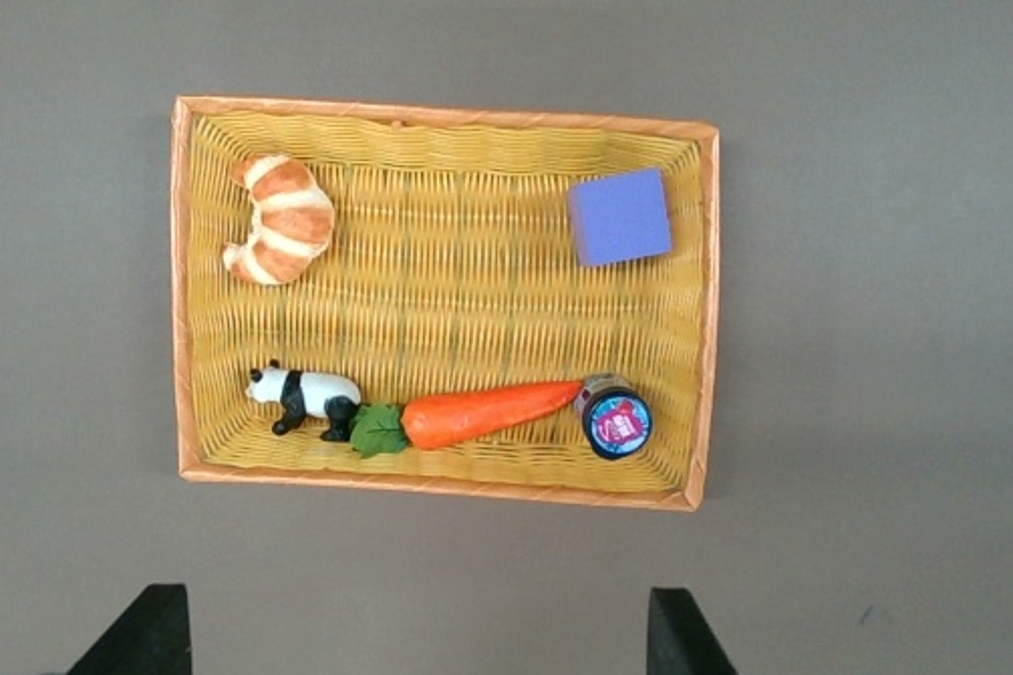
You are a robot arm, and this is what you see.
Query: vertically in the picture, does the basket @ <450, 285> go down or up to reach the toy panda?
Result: Down
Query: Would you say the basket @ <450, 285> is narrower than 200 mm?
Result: No
